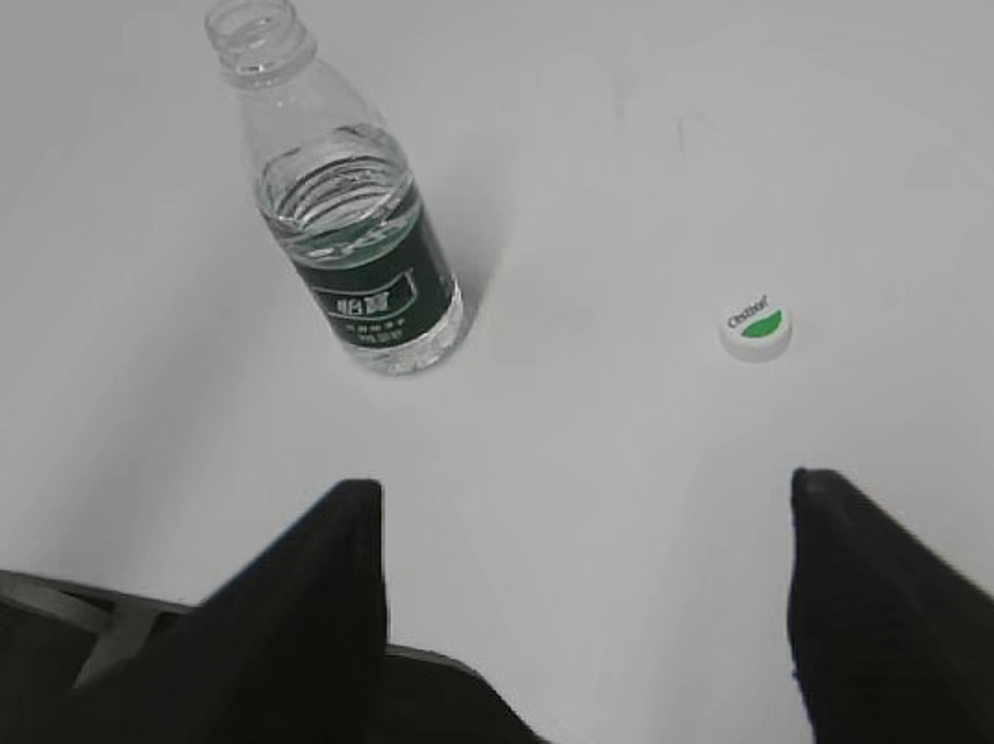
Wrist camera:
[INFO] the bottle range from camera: 329 mm
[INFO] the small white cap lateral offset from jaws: 78 mm right
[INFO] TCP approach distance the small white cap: 256 mm
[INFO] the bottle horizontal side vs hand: Left
